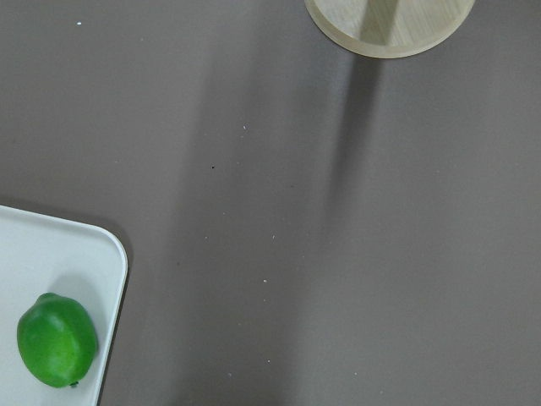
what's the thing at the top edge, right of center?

A round, pale wood-look disc, partly cut off

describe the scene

A plain grey-brown surface seen from above, with small specks and soft shadows on it. At the lower left, a green lime sits on a white tray that runs out of frame. At the top, right of center, part of a round, light wood-look piece is visible.

So how far away from us is pixel (423, 293) in this picture? Report lengths in cm. Just the number.

31.6

